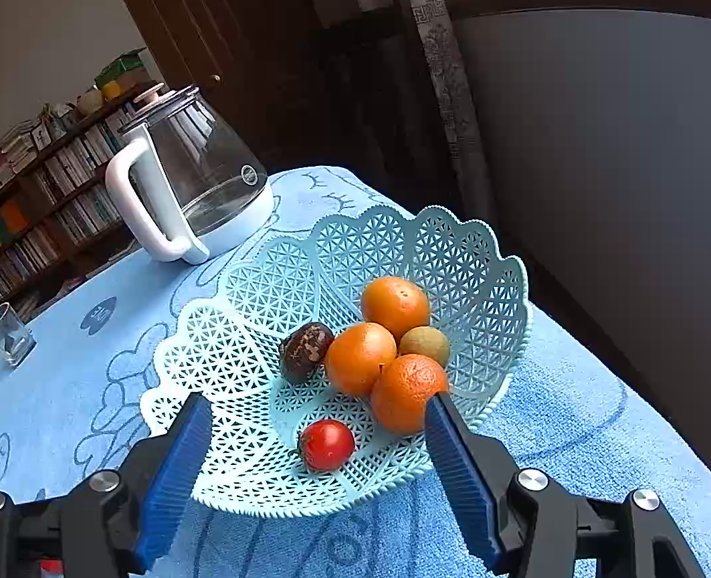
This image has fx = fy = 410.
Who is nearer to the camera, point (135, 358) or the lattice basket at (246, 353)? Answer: I'd say the lattice basket at (246, 353).
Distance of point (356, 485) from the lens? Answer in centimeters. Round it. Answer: Point (356, 485) sits about 17 cm away.
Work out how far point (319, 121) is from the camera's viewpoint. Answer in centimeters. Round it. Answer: 189 cm.
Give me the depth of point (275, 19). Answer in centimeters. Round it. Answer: Roughly 159 cm from the viewpoint.
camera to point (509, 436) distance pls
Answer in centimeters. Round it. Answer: Point (509, 436) sits about 17 cm away.
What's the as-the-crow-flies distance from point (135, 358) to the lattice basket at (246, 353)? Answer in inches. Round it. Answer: About 6 in apart.
